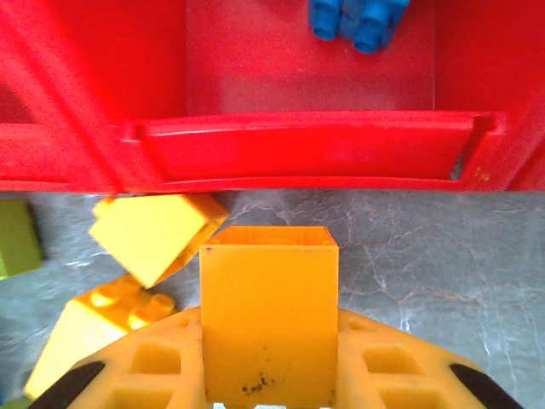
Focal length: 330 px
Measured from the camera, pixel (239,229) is 4.1 inches away.
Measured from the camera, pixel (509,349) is 5.1 inches away.
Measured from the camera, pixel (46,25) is 2.7 inches away.
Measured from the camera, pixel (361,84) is 5.1 inches away.
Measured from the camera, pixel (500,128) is 3.2 inches away.
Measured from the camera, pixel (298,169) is 3.9 inches away.
